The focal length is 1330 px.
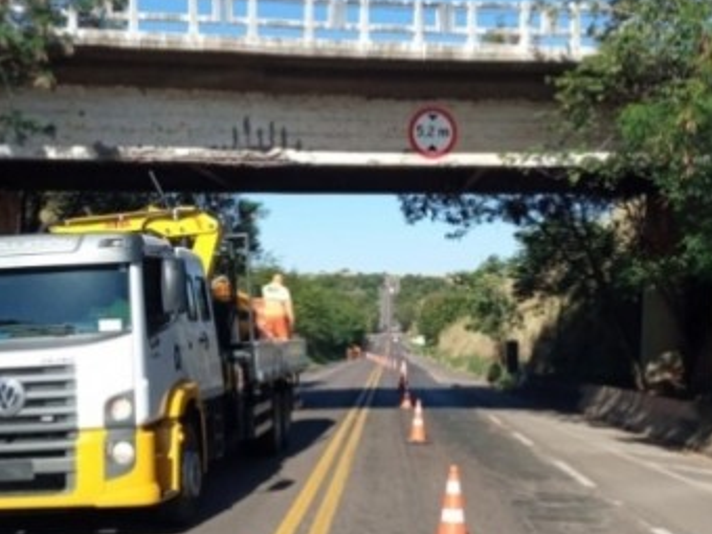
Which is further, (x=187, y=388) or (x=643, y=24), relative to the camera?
(x=643, y=24)

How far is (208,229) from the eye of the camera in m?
17.0

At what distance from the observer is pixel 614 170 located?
2376 cm

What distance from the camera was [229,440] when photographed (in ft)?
54.7

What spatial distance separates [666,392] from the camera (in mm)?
34267

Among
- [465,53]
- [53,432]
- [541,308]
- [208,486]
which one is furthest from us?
[541,308]

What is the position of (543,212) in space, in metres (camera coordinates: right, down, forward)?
(5.25, -1.53, 37.60)

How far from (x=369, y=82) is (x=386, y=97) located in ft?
1.43

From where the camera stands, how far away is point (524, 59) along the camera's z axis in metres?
25.1

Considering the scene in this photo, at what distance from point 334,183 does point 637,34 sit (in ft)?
33.0

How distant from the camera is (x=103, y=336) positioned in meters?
11.4

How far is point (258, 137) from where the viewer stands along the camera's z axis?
82.8 ft

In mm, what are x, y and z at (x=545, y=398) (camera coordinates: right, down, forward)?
(6185, 4309, 43942)

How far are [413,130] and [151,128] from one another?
5.02m

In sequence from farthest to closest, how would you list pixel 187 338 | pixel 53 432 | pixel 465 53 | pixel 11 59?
pixel 465 53 > pixel 11 59 > pixel 187 338 > pixel 53 432

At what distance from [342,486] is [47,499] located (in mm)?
5297

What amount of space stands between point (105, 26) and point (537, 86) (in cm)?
846

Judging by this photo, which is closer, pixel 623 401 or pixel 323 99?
pixel 323 99

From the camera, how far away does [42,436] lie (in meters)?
11.2

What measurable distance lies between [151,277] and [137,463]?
5.75ft

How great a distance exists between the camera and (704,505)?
15261 millimetres

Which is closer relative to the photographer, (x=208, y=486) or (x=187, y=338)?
(x=187, y=338)

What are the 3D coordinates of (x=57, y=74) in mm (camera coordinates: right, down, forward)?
(-5551, -3584, 24493)
